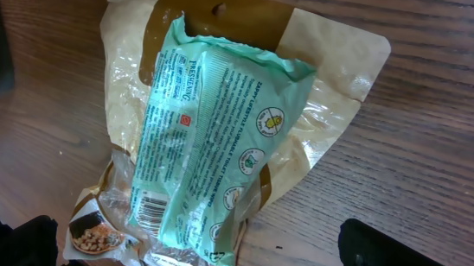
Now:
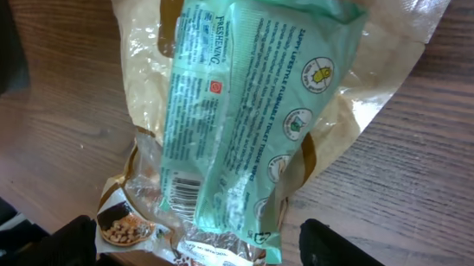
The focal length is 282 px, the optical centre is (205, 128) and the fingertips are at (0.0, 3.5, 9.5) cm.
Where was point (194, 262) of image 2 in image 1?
out of view
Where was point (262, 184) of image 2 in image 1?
[218, 211]
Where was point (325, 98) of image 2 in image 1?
[276, 140]
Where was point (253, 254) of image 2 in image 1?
out of view
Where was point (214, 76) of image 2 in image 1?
[184, 111]
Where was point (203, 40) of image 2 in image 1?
[177, 79]
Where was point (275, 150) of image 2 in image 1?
[231, 182]
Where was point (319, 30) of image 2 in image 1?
[273, 84]
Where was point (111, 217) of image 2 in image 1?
[83, 225]
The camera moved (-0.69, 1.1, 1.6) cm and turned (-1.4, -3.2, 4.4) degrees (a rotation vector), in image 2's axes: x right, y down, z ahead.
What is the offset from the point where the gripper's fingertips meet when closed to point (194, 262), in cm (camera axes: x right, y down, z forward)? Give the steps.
Match in image 1: out of view, so can't triangulate
Depth ≈ 20.5 cm
Right of the camera = (x − centre x) × depth ÷ focal length = (194 − 205) × 20.5 ÷ 282 = -0.8 cm
Down from the camera = (y − centre y) × depth ÷ focal length = (262 − 128) × 20.5 ÷ 282 = 9.7 cm
From the fingertips = (right, down, depth) − fingertips = (-0.8, 9.7, 20.5) − (0.0, 3.5, 9.5) = (-0.8, 6.2, 11.0) cm
Between the fingers? no
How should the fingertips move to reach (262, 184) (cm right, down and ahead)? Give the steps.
Match in image 1: (218, 211)
Lens distortion: small
Corrected for the turn = (218, 211) rotated by (1.4, 3.2, -4.4) degrees = (240, 202)
Shift in x = 240 − 262 = -22 px
Pixels from centre = 240 − 205 = 35 px
Depth = (focal length × move right − pixels from centre × move ahead) ÷ shift = (282 × (-0.69) − 35 × 1.6) ÷ (-22) = (-194.58 − 56) ÷ (-22) = -250.58 ÷ (-22) = 11.4 cm
Right of the camera = (x − centre x) × depth ÷ focal length = (262 − 205) × 11.4 ÷ 282 = 2.3 cm
Down from the camera = (y − centre y) × depth ÷ focal length = (184 − 128) × 11.4 ÷ 282 = 2.3 cm
From the fingertips = (right, down, depth) − fingertips = (2.3, 2.3, 11.4) − (0.0, 3.5, 9.5) = (2.3, -1.2, 1.9) cm
Between the fingers? no
